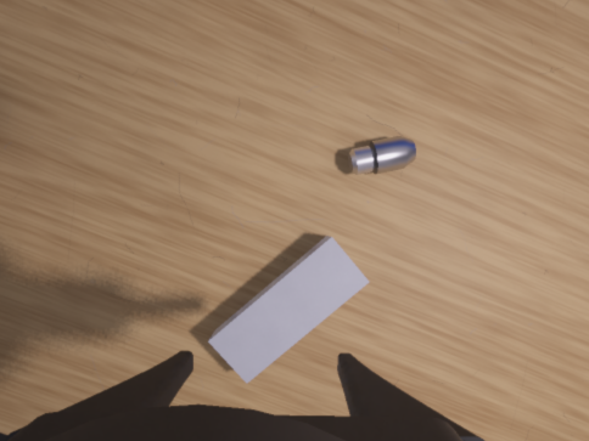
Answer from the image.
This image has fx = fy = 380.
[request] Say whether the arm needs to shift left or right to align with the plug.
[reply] right
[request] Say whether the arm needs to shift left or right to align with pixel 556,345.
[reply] right
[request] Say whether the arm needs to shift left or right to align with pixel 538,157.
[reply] right
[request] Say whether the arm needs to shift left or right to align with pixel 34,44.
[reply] left
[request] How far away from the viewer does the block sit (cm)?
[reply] 22.1
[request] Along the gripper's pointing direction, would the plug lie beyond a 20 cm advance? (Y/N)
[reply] N
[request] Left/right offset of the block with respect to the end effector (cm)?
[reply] right 0.7
